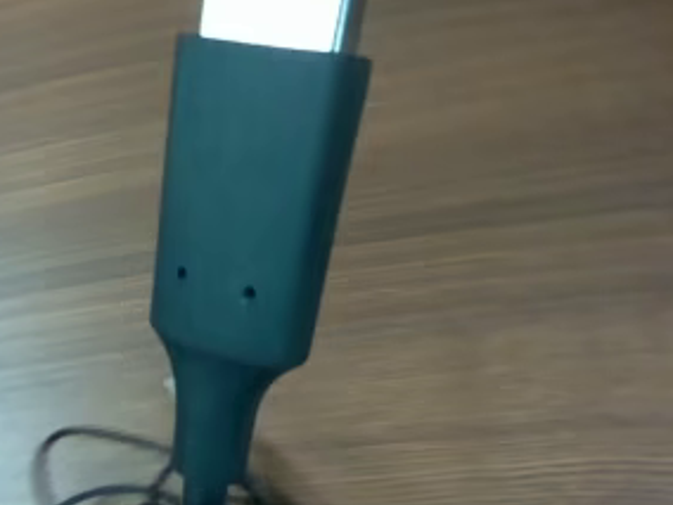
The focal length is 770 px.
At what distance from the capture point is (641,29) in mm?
426

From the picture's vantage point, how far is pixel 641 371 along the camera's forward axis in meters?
0.373

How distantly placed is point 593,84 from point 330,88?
1.206 feet

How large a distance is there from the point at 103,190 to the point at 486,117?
211mm

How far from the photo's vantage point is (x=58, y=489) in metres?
0.374

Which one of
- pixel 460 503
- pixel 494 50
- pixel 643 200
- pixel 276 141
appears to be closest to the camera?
pixel 276 141

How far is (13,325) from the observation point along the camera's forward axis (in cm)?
40.4

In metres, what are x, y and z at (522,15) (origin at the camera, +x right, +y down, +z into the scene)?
(0.096, -0.126, 0.435)

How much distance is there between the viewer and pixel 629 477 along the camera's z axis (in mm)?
359

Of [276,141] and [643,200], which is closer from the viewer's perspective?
[276,141]

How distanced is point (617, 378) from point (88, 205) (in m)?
0.282

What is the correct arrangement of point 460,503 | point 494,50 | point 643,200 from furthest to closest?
point 494,50, point 643,200, point 460,503

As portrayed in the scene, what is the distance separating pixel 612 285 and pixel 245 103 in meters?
0.335

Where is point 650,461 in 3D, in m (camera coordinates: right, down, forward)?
(0.132, 0.090, 0.361)

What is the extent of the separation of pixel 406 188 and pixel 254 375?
0.330m

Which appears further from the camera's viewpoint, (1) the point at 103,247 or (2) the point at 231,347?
(1) the point at 103,247

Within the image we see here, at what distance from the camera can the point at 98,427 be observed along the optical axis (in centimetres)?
38.3

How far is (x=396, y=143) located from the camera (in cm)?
41.8

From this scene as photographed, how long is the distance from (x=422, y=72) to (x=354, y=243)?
10.3 centimetres

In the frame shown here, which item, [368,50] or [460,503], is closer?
[460,503]

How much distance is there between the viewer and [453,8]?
440mm

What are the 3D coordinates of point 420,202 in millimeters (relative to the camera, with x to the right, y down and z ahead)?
(40, -25, 406)

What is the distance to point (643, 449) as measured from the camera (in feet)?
1.190
